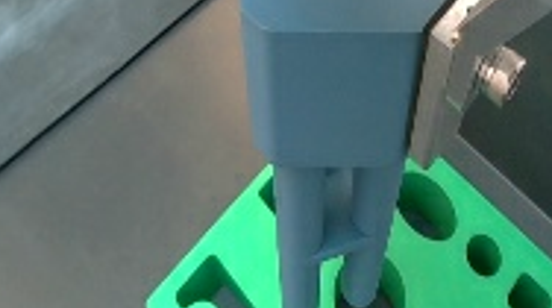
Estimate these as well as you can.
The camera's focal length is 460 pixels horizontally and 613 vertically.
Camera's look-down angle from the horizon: 57 deg
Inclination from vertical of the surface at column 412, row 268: 89 deg
